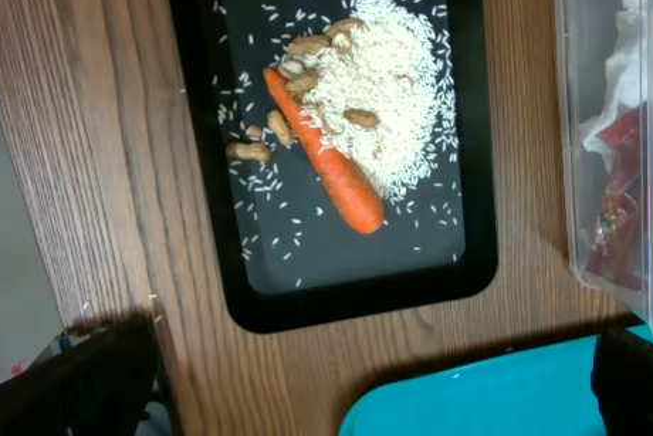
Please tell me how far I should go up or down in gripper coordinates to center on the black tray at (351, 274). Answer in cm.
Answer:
14.3 centimetres down
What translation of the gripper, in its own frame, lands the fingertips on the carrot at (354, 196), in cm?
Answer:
1.5 centimetres left, 7.4 centimetres down, 20.5 centimetres forward
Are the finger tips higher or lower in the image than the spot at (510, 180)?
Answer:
lower
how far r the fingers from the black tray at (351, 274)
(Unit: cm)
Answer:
25.4 centimetres
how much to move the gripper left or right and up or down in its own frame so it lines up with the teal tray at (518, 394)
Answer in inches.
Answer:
4.8 inches right, 10.4 inches down
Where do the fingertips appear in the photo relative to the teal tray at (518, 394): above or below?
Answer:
above
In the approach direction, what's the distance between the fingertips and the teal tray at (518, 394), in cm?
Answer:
20.2 centimetres
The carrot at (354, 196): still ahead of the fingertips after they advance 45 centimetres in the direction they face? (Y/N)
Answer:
N
